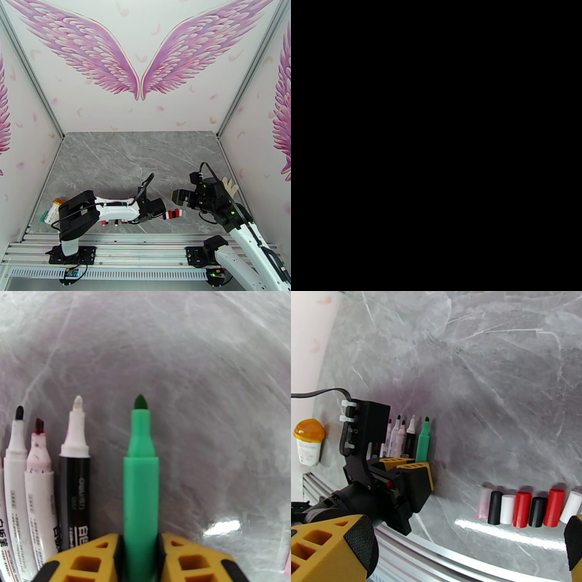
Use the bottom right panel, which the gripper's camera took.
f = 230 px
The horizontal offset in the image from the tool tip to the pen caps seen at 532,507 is 2.5 in to the right.
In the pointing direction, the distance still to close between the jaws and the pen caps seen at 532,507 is 3.7 in.
